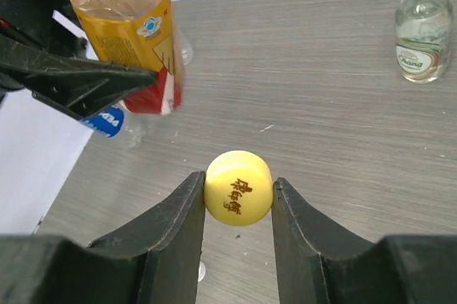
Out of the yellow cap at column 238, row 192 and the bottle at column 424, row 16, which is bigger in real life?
The bottle
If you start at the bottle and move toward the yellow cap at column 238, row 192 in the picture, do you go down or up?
Down
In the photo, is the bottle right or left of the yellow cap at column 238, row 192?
Right
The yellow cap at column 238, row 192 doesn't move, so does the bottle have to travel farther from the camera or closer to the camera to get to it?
Closer
